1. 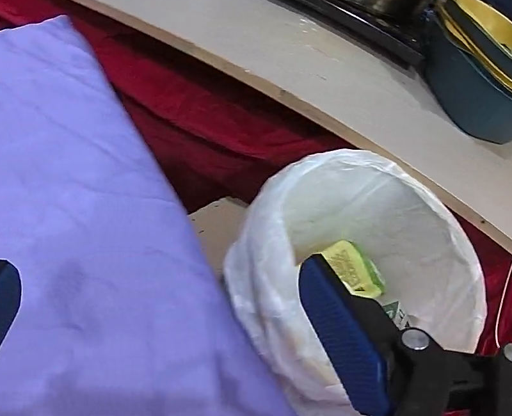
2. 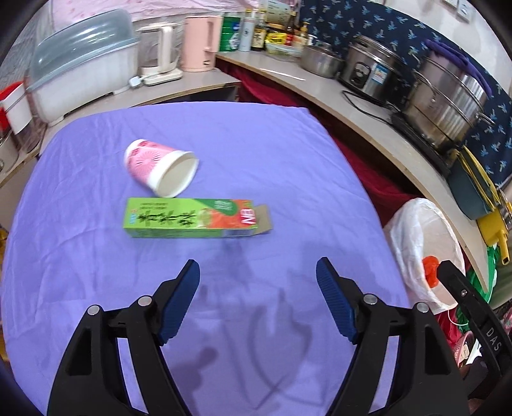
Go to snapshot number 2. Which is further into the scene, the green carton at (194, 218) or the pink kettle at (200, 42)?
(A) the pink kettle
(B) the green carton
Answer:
(A)
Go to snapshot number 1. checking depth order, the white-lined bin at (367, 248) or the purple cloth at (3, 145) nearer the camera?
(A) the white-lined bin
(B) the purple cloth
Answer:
(B)
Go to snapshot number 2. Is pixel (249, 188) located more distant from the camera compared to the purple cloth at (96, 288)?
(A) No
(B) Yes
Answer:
(B)
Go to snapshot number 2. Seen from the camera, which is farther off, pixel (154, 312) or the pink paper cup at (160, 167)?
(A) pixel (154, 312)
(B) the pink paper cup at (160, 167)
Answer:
(B)
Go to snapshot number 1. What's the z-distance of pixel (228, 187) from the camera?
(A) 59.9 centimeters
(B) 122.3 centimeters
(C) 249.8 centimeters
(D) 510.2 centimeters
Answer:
(A)
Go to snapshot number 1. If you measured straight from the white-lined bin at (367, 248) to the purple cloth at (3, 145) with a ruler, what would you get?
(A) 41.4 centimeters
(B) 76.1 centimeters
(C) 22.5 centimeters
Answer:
(A)
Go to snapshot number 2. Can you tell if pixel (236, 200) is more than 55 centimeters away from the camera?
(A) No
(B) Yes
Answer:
(A)
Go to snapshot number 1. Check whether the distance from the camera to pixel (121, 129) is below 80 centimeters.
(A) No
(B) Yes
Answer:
(B)
